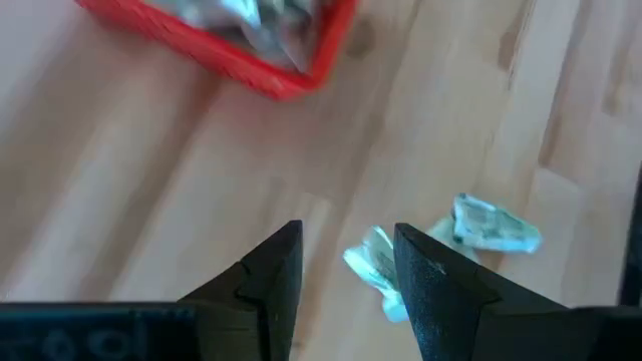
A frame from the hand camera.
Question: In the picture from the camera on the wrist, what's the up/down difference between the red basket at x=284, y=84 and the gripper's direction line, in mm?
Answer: On the wrist cam picture, the red basket is away from where the fingers aim, vertically, by 47 mm up.

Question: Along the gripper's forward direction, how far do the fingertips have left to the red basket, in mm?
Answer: Only counting the approach direction, the red basket is forward of the fingertip plane by 63 mm.

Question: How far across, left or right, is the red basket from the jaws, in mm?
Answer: To line the gripper up with the red basket, it needs to move 29 mm to the left.

